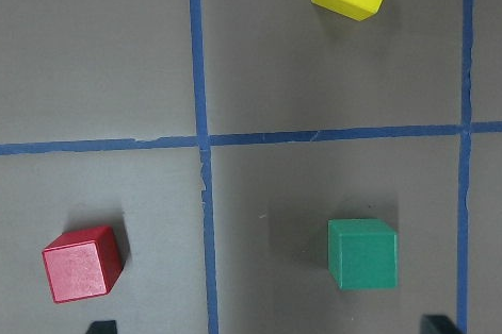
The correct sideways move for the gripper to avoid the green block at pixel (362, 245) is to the left.
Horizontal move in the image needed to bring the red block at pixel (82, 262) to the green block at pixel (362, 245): right.
